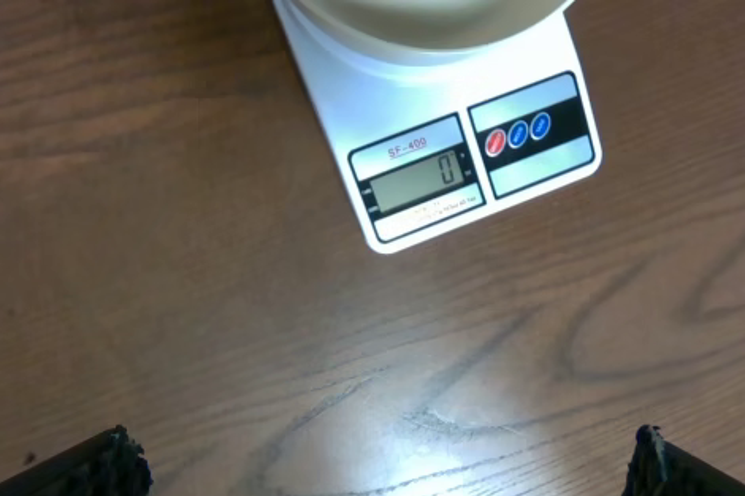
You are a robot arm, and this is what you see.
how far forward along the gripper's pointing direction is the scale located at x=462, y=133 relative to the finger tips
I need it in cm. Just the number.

23.0

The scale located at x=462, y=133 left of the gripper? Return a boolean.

False

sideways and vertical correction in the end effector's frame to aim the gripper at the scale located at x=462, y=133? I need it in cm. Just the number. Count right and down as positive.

4.0, -2.1

